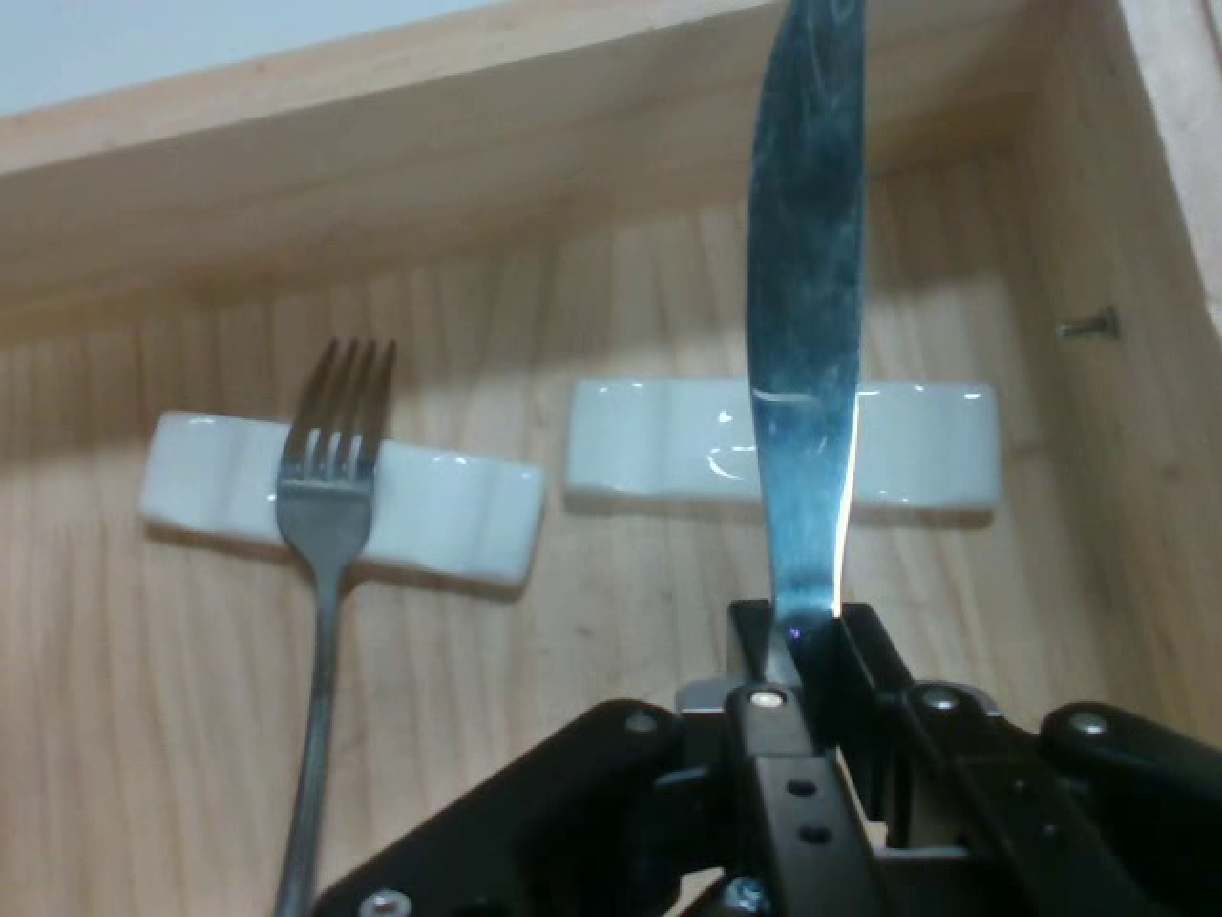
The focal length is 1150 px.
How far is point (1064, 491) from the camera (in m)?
0.30
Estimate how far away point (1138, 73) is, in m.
0.23
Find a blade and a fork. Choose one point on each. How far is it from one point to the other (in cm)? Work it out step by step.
Blade: at (808, 170), depth ≈ 17.6 cm
Fork: at (325, 478), depth ≈ 31.6 cm
Offset across the image ≈ 11.9 cm
Depth offset = 31.6 − 17.6 = 14.0 cm
Straight-line distance = √(offset across the image² + depth offset²) = √(11.9² + 14.0²) = 18.4 cm
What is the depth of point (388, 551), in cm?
31.3
